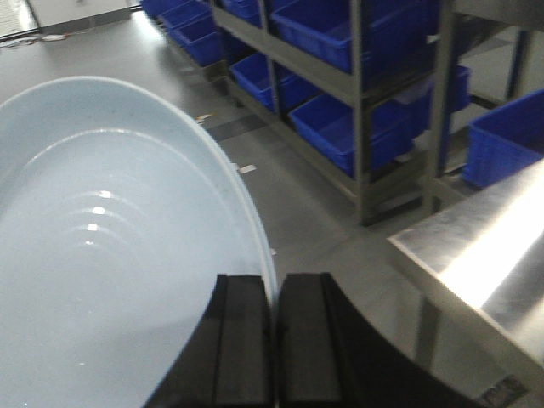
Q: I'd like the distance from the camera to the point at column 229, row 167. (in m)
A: 0.144 m
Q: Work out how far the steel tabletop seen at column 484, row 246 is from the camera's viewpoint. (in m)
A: 0.431 m
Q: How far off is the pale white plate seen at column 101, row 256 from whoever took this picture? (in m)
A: 0.165 m
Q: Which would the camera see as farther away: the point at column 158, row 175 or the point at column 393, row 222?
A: the point at column 393, row 222
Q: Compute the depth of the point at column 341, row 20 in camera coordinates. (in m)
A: 1.735 m
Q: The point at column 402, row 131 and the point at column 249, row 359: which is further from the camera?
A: the point at column 402, row 131
